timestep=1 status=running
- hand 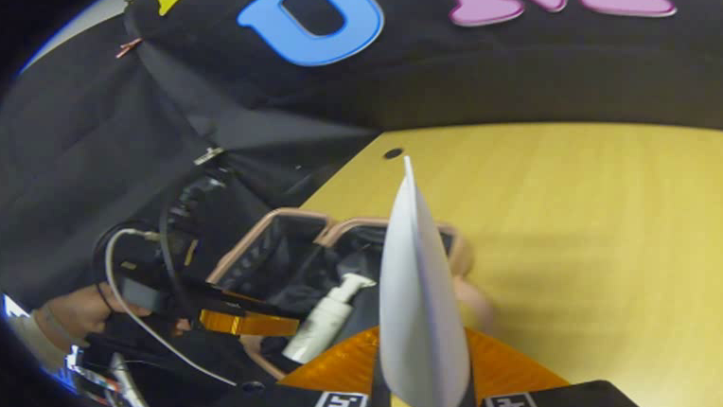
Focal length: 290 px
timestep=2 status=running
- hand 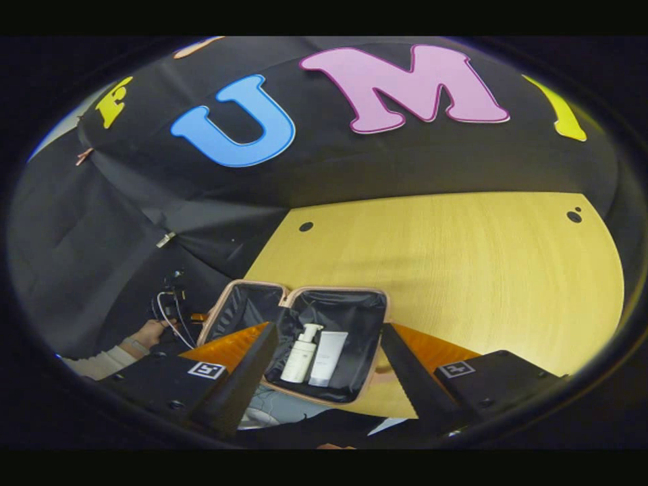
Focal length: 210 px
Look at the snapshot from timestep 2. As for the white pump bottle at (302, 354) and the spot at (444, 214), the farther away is the spot at (444, 214).
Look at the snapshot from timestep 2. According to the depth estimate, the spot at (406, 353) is 9.5 centimeters from the camera.
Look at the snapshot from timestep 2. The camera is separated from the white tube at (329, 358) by 33.4 centimeters.
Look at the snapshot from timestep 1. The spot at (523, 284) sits 29.6 centimeters from the camera.
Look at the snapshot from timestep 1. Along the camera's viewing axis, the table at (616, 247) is 25.1 centimeters out.
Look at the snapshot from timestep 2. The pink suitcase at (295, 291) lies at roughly 45.4 centimeters from the camera.
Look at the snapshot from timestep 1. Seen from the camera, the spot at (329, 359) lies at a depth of 10.3 centimeters.
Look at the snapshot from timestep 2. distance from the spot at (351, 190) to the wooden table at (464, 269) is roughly 42.8 centimeters
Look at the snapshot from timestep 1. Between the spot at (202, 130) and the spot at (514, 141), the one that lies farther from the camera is the spot at (202, 130).
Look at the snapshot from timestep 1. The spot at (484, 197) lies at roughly 44.7 centimeters from the camera.
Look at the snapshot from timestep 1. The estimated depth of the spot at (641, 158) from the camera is 31.3 centimeters.
